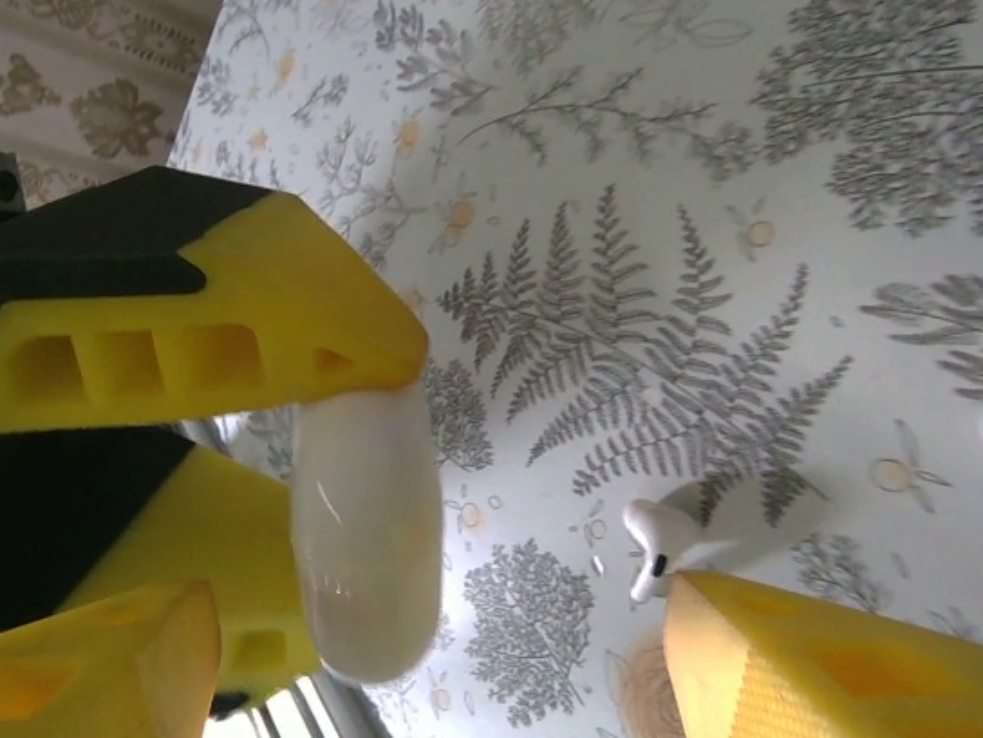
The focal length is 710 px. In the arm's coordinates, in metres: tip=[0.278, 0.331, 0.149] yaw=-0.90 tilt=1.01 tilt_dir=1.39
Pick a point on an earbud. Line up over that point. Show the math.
Earbud: at (658, 529)
Going straight down, the gripper lands at: (811, 557)
Error right in the picture ≈ -0.036 m
Error up in the picture ≈ 0.008 m
Picture right, in the arm's axes = (cos(yaw), sin(yaw)) = (cos(-0.90), sin(-0.90)) = (0.622, -0.783)
Picture up, in the arm's axes = (-sin(yaw), cos(yaw)) = (0.783, 0.622)
Move = error right × picture right + error up × picture up = -0.036 × (0.622, -0.783) + 0.008 × (0.783, 0.622) = (-0.016, 0.033) m
New position = tip + move = (0.278, 0.331) + (-0.016, 0.033) = (0.262, 0.364) m
Distance to move = √((-0.016)² + 0.033²) = 0.037 m
Already lined up (within 0.02 m)? 0.037 ≥ 0.02, so no
